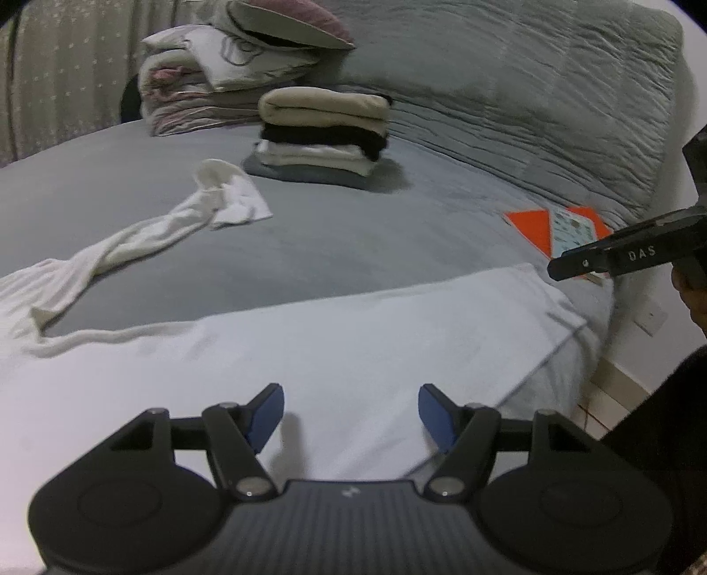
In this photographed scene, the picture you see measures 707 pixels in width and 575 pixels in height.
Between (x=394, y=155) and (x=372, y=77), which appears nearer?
(x=394, y=155)

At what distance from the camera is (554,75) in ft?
1.454

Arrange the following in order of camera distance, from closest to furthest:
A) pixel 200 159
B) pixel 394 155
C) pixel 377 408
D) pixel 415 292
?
pixel 377 408 < pixel 415 292 < pixel 200 159 < pixel 394 155

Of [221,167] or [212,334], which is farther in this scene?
[221,167]

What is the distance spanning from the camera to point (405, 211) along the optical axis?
1.365 feet

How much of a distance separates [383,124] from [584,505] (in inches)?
19.44

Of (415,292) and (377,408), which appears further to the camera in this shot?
(415,292)

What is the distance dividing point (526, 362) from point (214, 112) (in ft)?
3.307

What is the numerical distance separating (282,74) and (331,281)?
0.866 meters

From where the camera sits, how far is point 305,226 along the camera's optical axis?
0.346 metres

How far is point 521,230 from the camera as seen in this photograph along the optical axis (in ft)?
1.396

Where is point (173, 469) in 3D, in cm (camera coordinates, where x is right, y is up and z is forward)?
(-4.0, -3.6, 6.0)

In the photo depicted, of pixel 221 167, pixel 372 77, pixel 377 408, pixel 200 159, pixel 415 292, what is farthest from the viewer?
pixel 372 77

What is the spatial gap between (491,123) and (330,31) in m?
0.527

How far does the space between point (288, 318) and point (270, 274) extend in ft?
0.195

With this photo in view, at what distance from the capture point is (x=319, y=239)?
0.325 m

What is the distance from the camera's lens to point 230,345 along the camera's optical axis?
19.8 cm

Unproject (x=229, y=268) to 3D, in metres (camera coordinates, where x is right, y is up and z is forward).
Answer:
(-0.103, 0.035, 0.266)

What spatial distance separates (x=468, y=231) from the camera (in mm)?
392

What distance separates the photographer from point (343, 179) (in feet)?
1.535

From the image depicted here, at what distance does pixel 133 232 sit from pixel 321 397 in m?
0.250

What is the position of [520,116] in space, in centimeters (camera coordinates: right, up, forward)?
(34.9, 39.9, 52.3)

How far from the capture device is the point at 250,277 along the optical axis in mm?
260
